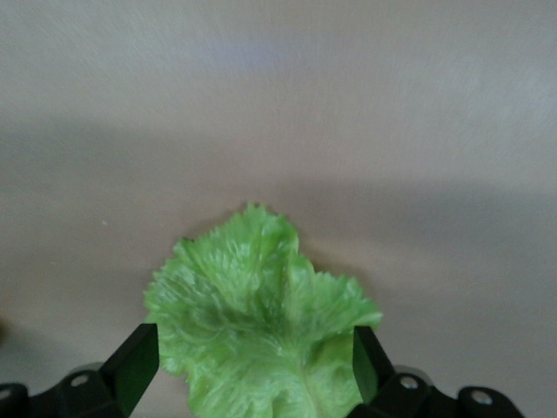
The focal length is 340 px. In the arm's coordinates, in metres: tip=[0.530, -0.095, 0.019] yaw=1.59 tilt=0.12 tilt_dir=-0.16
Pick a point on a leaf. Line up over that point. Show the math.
Leaf: at (257, 326)
Spot straight below the gripper: (259, 322)
Offset right in the picture ≈ -0.002 m
Offset up in the picture ≈ -0.002 m
Picture right, in the arm's axes = (cos(yaw), sin(yaw)) = (cos(1.59), sin(1.59)) = (-0.019, 1.000)
Picture up, in the arm's axes = (-sin(yaw), cos(yaw)) = (-1.000, -0.019)
Move = offset right × picture right + offset up × picture up = -0.002 × (-0.019, 1.000) + (-0.002) × (-1.000, -0.019) = (0.002, -0.002) m
Goal = tip + move = (0.530, -0.095) + (0.002, -0.002) = (0.532, -0.097) m
Distance to move = √(0.002² + (-0.002)²) = 0.003 m
Already lined up (within 0.02 m)? 0.003 < 0.02, so yes
